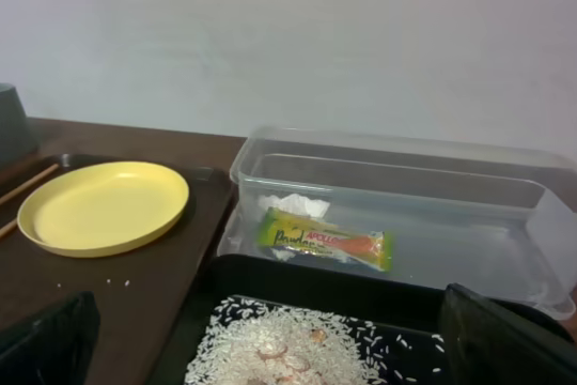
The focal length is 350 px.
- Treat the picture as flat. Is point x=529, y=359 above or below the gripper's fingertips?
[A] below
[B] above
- [A] below
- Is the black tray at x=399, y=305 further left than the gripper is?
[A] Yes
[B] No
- [B] No
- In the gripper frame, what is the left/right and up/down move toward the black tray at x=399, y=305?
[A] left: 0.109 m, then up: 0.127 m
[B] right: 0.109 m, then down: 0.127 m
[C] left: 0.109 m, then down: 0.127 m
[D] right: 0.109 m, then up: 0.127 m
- [B] right: 0.109 m, then down: 0.127 m
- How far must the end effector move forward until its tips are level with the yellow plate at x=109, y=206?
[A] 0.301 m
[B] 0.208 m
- [A] 0.301 m
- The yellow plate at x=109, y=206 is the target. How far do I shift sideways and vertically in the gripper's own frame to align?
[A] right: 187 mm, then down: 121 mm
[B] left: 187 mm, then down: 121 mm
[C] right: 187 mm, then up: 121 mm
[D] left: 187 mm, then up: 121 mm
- [B] left: 187 mm, then down: 121 mm
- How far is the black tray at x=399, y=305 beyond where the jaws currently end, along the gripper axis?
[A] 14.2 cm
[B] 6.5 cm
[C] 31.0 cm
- [A] 14.2 cm
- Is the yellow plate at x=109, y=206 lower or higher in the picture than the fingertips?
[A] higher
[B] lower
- [A] higher
